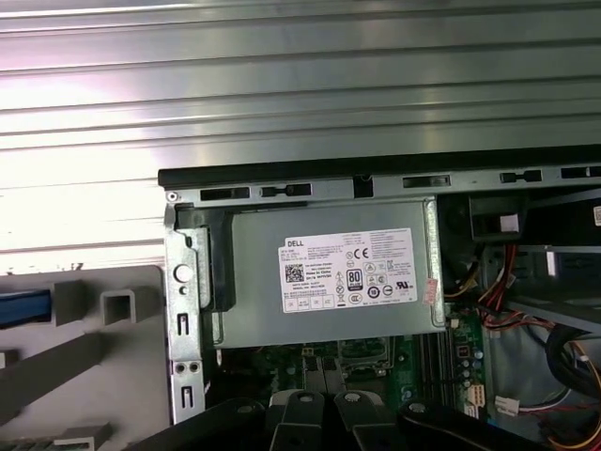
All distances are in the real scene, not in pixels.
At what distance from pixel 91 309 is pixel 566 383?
44.3cm

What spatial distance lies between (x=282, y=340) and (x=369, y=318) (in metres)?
0.051

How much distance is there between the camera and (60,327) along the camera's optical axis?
35.4 centimetres

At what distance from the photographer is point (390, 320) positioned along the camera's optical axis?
0.213 m

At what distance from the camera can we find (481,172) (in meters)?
0.208

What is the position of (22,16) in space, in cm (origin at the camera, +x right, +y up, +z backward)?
(-28.5, 21.9, -37.7)

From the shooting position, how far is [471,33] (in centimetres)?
38.7

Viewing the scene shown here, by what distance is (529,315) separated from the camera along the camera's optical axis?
1.038ft

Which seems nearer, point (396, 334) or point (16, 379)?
point (396, 334)

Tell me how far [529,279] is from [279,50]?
1.115 ft

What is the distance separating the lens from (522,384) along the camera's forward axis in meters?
0.365

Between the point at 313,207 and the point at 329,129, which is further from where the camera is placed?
the point at 329,129

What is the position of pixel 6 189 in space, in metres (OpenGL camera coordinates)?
(-0.295, 0.041, -0.368)

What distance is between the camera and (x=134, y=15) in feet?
1.245

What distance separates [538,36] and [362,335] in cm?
38.6

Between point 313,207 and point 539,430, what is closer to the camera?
point 313,207

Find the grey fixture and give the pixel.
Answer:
(131,376)

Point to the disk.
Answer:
[20,308]

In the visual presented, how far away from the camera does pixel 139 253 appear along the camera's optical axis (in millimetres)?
369
